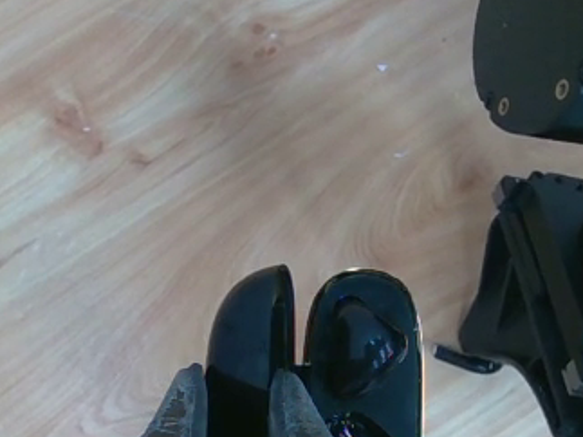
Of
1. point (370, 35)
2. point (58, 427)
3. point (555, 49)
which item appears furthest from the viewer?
point (370, 35)

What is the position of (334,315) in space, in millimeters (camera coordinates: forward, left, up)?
(152, -8, -19)

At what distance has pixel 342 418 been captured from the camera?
14.6 centimetres

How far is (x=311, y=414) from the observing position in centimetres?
11.9

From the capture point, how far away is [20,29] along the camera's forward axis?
0.343m

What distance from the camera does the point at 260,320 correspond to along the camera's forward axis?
14.4cm

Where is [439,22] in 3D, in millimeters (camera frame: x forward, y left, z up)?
(368, -66, 88)

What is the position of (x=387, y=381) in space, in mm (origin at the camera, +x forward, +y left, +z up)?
(149, -18, -32)

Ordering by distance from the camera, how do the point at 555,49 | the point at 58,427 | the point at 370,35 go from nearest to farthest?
the point at 555,49
the point at 58,427
the point at 370,35

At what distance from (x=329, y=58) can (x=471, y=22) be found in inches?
2.68

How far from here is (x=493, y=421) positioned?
363 millimetres

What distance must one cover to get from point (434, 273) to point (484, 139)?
0.066m

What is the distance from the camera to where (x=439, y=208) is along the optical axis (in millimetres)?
365

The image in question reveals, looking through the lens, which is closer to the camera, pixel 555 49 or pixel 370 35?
pixel 555 49

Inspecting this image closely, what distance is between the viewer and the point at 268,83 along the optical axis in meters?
0.357

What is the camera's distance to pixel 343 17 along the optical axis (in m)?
0.362

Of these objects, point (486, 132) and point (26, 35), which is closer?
point (26, 35)

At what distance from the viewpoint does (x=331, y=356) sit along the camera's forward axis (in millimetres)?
150

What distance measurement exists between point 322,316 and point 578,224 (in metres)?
0.146

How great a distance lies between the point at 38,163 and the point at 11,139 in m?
0.015

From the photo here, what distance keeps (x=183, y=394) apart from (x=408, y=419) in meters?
0.048

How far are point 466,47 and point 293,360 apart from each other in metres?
0.257
